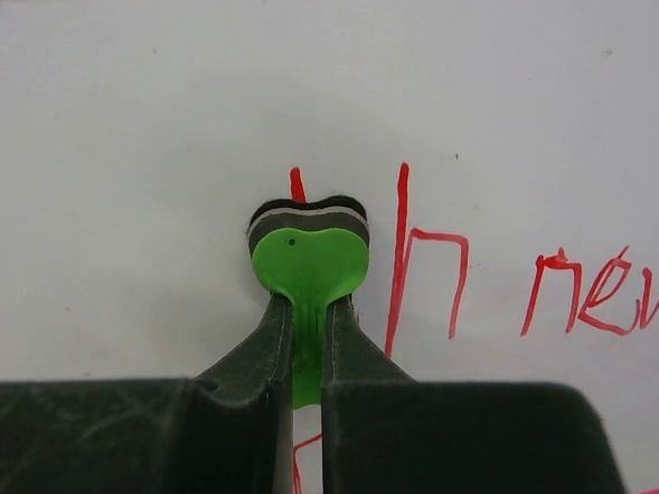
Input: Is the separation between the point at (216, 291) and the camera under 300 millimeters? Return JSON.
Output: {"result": true}
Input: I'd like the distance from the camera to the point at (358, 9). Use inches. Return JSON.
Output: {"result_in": 5}
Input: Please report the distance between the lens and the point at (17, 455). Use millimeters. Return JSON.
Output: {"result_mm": 30}
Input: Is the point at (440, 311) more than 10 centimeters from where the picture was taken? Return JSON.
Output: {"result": true}
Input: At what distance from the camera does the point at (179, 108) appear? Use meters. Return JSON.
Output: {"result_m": 0.12}
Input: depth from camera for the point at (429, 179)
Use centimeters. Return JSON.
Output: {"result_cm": 15}
